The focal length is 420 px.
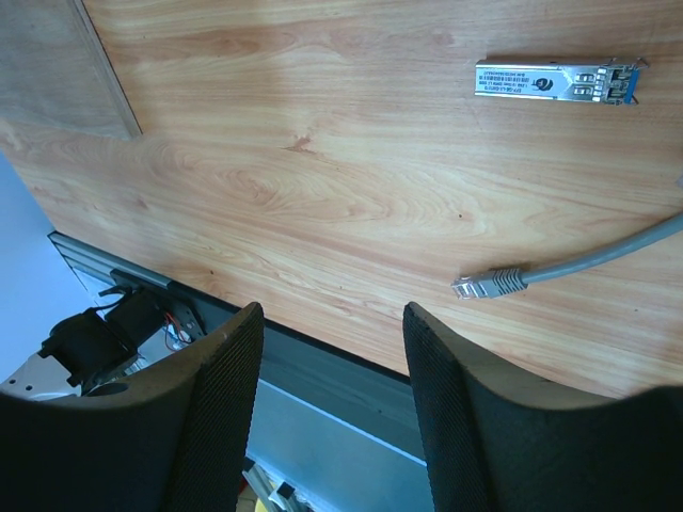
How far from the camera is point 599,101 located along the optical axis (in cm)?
14.9

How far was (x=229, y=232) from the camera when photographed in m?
0.377

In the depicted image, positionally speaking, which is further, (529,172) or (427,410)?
(529,172)

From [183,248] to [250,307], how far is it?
348 millimetres

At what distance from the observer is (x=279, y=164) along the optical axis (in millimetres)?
284

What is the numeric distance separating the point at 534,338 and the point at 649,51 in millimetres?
163

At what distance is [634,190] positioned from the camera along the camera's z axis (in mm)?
170

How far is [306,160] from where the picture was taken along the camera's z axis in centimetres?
26.7

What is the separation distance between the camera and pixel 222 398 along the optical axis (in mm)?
96

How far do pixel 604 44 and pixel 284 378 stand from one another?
449 mm

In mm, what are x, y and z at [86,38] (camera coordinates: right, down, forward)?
(-187, -162, 306)

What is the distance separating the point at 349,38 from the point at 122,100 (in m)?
0.231

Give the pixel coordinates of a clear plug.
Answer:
[489, 283]

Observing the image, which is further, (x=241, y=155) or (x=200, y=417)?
(x=241, y=155)

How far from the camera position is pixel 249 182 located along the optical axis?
0.316m

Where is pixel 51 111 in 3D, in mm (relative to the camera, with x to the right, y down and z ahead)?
(-282, -141, 404)

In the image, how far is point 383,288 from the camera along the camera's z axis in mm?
301

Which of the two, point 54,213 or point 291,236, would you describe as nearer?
point 291,236

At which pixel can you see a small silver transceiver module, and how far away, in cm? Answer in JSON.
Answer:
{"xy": [557, 82], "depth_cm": 15.5}
